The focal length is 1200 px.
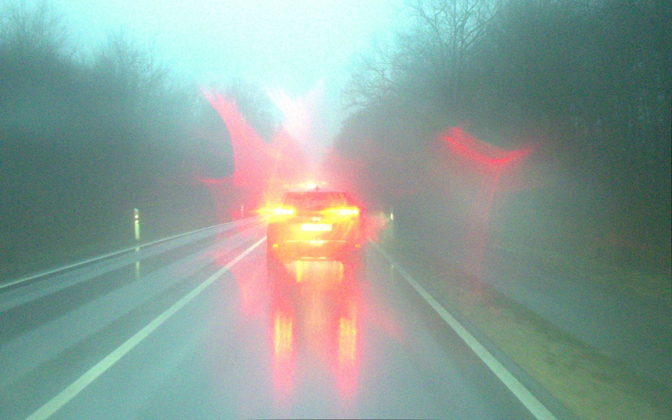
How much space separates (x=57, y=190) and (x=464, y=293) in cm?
3114

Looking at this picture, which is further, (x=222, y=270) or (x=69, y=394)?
(x=222, y=270)

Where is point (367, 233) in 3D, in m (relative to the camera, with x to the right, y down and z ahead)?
(0.56, 0.46, 19.88)

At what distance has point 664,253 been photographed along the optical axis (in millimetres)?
31789

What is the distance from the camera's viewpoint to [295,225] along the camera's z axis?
19.9 metres

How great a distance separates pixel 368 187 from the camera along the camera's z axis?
1996cm

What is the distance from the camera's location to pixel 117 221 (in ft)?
126

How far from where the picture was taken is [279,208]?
1984 cm

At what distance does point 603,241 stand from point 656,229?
5.52 m

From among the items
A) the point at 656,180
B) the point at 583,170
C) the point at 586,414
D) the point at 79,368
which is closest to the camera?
the point at 586,414

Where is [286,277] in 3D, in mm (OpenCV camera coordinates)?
(-778, 1169, 19845)

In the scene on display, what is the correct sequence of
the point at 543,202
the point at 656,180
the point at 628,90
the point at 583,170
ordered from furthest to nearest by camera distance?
the point at 543,202, the point at 583,170, the point at 628,90, the point at 656,180

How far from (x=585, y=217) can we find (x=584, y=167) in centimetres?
313

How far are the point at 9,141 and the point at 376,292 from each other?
2860 centimetres

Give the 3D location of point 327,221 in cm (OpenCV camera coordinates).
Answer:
(-10, 25, 1986)

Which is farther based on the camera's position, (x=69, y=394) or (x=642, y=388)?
(x=642, y=388)

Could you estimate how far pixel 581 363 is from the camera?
10818 millimetres

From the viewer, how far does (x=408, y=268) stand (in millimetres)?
19877

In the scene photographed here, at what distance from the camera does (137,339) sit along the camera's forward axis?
1140cm

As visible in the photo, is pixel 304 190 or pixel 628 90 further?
pixel 628 90

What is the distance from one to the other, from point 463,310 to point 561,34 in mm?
19521

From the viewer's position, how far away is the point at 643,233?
111 ft

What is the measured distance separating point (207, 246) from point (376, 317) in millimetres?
3049
